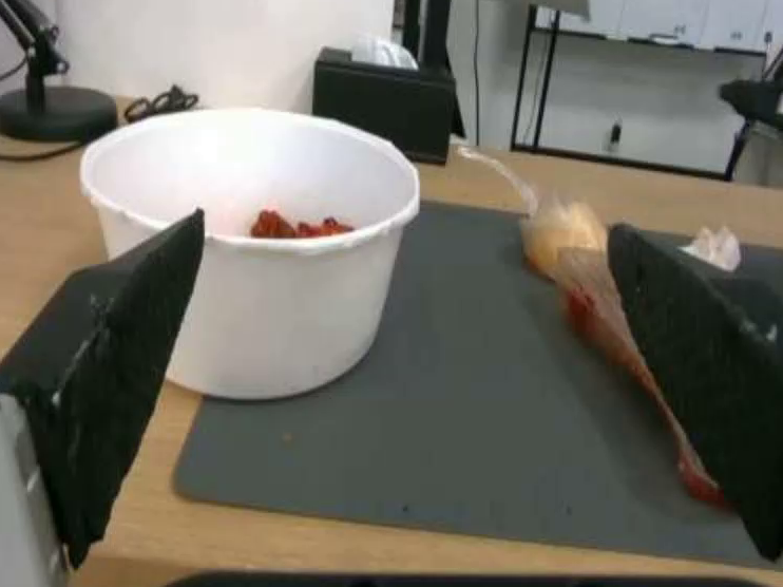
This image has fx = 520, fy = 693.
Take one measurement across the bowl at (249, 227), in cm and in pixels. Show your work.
True size ≈ 22.1 cm
Edges: (249, 109), (249, 398)
Apparent size = 398 - 109 = 289 px
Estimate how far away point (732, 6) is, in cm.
288.7
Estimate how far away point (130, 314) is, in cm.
9.3
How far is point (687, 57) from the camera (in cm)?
307.7
